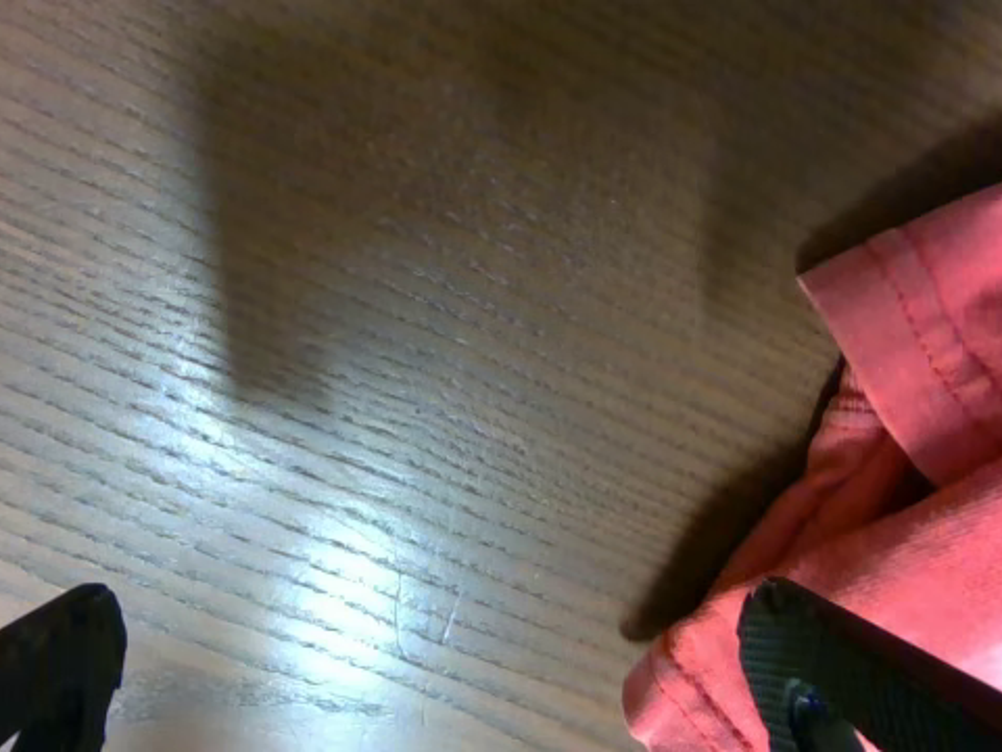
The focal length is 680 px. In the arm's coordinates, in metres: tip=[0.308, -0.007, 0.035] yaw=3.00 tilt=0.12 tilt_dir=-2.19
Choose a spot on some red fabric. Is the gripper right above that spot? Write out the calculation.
Red fabric: pixel (955, 303)
Going straight down, the gripper lands at: (417, 459)
Offset right in the image ≈ 0.097 m
Offset up in the image ≈ 0.036 m
Image right, in the arm's axes = (cos(yaw), sin(yaw)) = (cos(3.00), sin(3.00)) = (-0.990, 0.141)
Image up, in the arm's axes = (-sin(yaw), cos(yaw)) = (-0.141, -0.990)
Move = offset right × image right + offset up × image up = 0.097 × (-0.990, 0.141) + 0.036 × (-0.141, -0.990) = (-0.101, -0.022) m
New position = tip + move = (0.308, -0.007) + (-0.101, -0.022) = (0.207, -0.029) m
Distance to move = √((-0.101)² + (-0.022)²) = 0.103 m
Lined up (within 0.02 m)? 0.103 ≥ 0.02, so no
